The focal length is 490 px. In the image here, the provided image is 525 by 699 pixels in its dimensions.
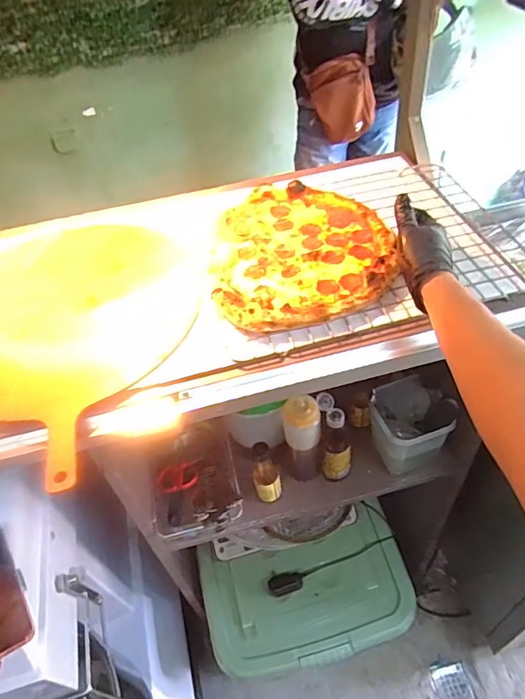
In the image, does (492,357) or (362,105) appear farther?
(362,105)

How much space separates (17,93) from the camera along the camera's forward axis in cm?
172.0

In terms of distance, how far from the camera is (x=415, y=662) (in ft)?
4.237

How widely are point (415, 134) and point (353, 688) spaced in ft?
4.371

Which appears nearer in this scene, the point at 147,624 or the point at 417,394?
the point at 417,394

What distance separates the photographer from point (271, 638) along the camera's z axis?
1.024 meters

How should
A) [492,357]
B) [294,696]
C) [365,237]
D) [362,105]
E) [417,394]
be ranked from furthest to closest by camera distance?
[362,105], [294,696], [417,394], [365,237], [492,357]

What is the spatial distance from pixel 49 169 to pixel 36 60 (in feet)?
1.268

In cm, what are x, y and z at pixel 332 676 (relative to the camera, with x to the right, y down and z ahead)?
(18.5, 86.4, 129.1)

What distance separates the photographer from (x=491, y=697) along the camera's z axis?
1.240 meters

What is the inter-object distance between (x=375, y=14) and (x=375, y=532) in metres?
1.373

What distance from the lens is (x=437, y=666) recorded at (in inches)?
50.69

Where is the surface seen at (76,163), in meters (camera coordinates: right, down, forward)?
(-0.731, -0.731, 1.923)

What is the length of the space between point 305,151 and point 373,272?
1.166m

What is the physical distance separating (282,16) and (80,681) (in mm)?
1898

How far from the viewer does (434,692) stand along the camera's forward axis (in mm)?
1253

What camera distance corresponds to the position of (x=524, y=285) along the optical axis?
659mm

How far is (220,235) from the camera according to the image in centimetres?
75.0

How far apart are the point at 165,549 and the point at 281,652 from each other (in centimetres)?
34.3

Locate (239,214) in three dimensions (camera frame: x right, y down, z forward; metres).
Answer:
(-0.037, -0.215, 0.779)

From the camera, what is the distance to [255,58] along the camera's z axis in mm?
1768

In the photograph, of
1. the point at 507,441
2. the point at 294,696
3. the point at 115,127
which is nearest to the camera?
the point at 507,441

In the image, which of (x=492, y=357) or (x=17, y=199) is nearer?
(x=492, y=357)
